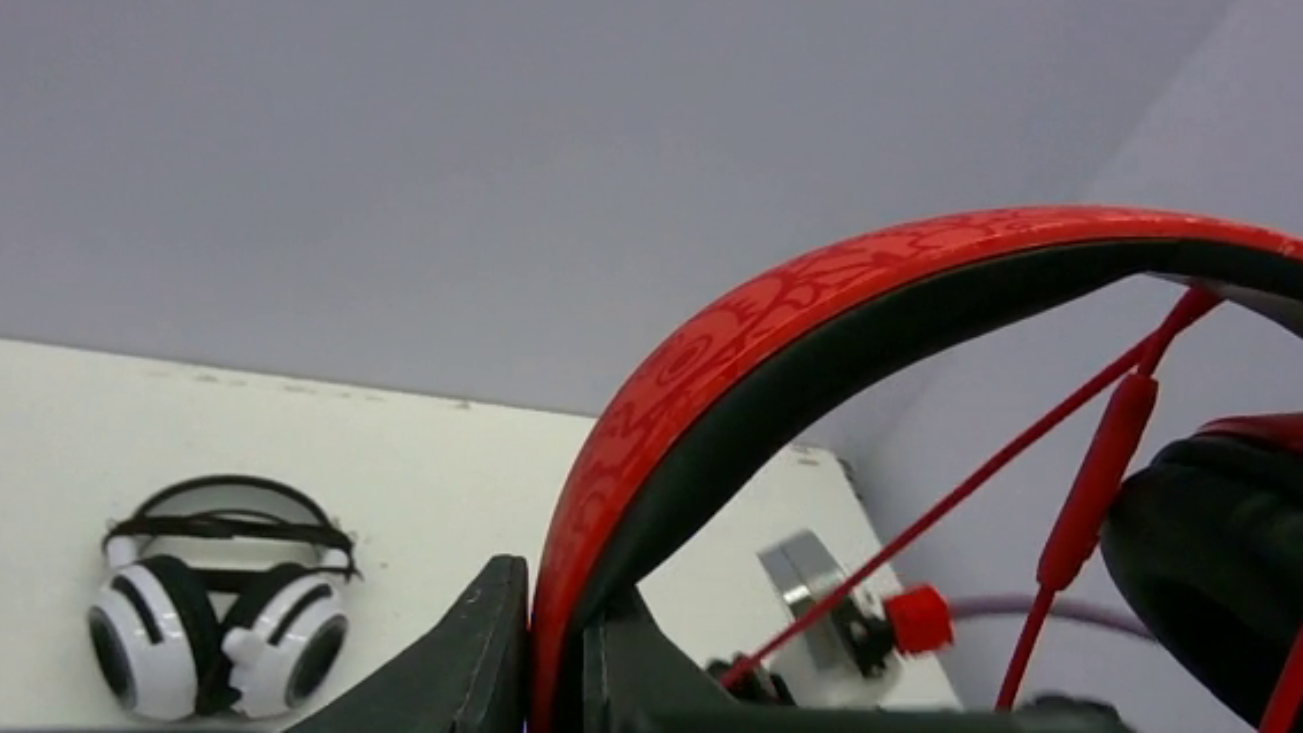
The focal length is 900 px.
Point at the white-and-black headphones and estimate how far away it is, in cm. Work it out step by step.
Pixel: (175, 662)
Opposite edges: (97, 598), (338, 598)
Size in the image = 338 - 97 = 241 px
Physical size: about 13.8 cm
Distance from the camera = focal length * physical size / size in the image = 900 * 13.8 / 241 = 51.5 cm
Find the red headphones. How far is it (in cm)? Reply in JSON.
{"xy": [757, 361], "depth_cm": 10.7}
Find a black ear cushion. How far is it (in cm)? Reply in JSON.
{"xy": [184, 587], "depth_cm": 52.7}
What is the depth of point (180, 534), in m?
0.593
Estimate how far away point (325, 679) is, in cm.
62.3
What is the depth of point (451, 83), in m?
0.651
